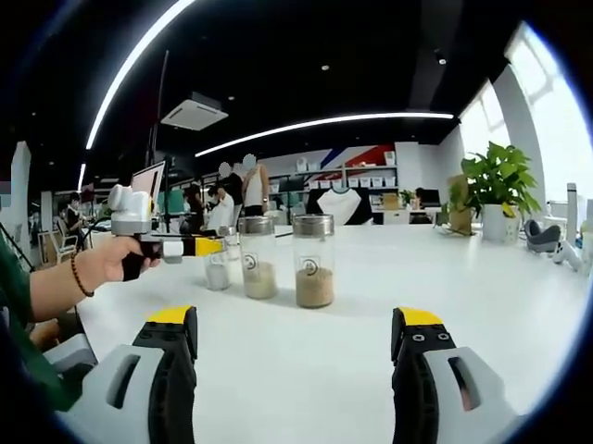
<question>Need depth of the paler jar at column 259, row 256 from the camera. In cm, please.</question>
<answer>That's 27.2 centimeters.</answer>
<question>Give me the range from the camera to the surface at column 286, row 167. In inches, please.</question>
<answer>200.7 inches, roughly.</answer>
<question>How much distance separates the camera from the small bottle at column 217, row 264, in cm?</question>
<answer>Maybe 30.8 centimeters.</answer>
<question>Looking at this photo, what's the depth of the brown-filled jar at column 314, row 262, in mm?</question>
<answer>It's roughly 238 millimeters from the lens.</answer>
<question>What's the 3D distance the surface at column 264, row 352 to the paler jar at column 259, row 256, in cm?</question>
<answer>Approximately 13.9 centimeters.</answer>
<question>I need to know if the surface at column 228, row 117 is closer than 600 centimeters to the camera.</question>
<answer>yes</answer>
